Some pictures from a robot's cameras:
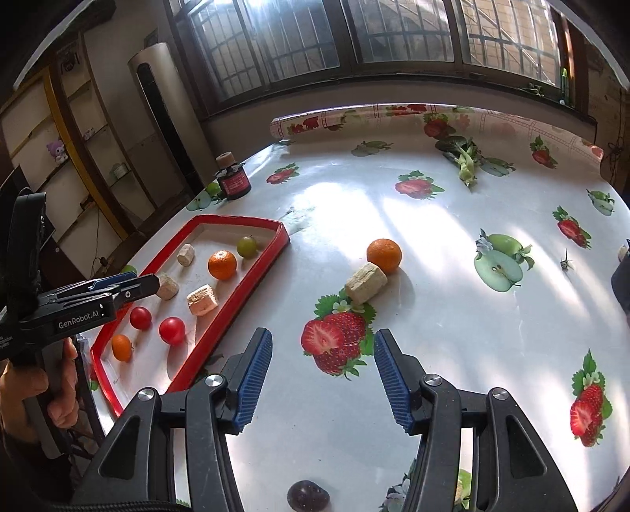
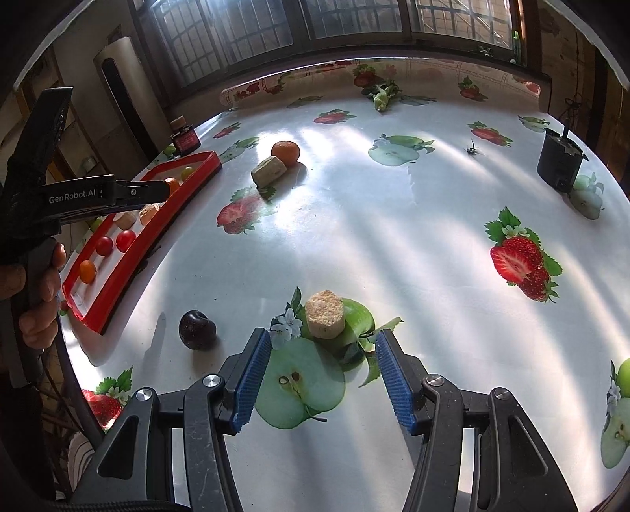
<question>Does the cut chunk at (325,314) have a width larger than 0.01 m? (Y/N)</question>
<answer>Y</answer>
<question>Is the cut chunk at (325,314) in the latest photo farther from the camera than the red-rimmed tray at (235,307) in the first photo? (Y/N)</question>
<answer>N</answer>
